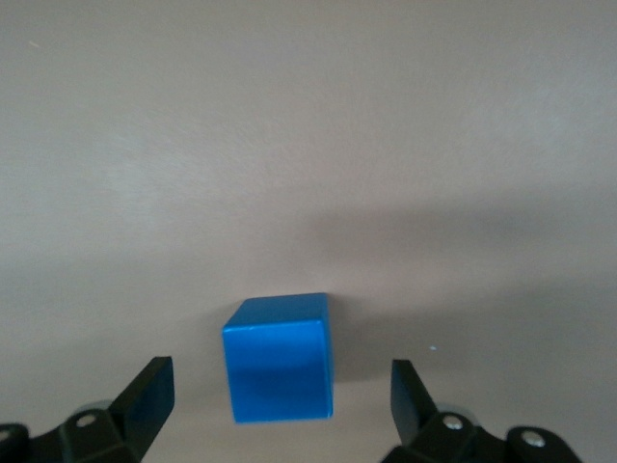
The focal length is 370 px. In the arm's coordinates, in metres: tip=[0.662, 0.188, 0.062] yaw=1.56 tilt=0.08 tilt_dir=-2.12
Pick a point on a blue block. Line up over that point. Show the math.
Blue block: at (277, 346)
Where the gripper would land: (289, 357)
Gap right in the picture ≈ -0.006 m
Gap up in the picture ≈ 0.005 m
Picture right, in the arm's axes = (cos(yaw), sin(yaw)) = (cos(1.56), sin(1.56)) = (0.011, 1.000)
Picture up, in the arm's axes = (-sin(yaw), cos(yaw)) = (-1.000, 0.011)
Move = gap right × picture right + gap up × picture up = -0.006 × (0.011, 1.000) + 0.005 × (-1.000, 0.011) = (-0.005, -0.006) m
Goal = tip + move = (0.662, 0.188) + (-0.005, -0.006) = (0.657, 0.182) m
Length of the move = √((-0.005)² + (-0.006)²) = 0.008 m
Lined up before moving (within 0.02 m)? 0.008 < 0.02, so yes
